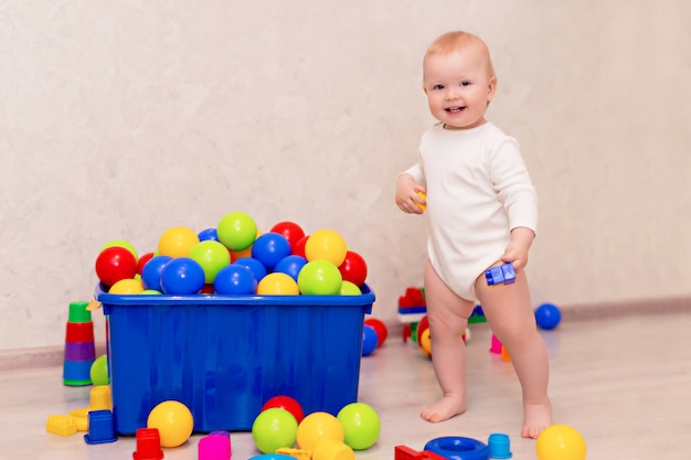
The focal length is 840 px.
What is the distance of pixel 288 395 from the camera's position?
1.73 m

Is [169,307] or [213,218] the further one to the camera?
[213,218]

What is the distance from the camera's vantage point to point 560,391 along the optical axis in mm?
2088

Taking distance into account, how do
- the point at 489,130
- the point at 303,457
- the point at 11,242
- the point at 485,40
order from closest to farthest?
the point at 303,457 → the point at 489,130 → the point at 11,242 → the point at 485,40

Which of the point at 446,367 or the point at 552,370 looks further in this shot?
the point at 552,370

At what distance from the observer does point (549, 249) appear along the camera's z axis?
2943mm

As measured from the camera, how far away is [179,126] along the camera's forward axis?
235cm

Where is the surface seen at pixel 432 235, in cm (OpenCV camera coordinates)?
(19, 1, 188)

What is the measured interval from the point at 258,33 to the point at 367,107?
0.41 m

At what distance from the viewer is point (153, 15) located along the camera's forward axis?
7.52 ft

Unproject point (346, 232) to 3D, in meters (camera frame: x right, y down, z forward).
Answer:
(0.00, 0.01, 2.59)

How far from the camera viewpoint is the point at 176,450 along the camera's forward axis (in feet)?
5.29

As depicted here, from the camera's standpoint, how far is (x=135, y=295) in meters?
1.64

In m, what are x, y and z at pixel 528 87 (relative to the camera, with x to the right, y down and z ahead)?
(0.62, -0.48, 2.84)

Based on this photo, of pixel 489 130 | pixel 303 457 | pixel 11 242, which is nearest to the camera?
pixel 303 457

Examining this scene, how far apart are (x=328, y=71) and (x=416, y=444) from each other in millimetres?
1262

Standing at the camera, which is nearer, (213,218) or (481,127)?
(481,127)

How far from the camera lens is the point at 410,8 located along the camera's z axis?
2.62m

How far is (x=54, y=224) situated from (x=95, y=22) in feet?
1.81

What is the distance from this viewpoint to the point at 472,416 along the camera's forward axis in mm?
1878

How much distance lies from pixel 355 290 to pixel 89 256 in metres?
0.83

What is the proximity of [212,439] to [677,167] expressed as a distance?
231 centimetres

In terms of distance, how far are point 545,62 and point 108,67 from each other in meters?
1.46
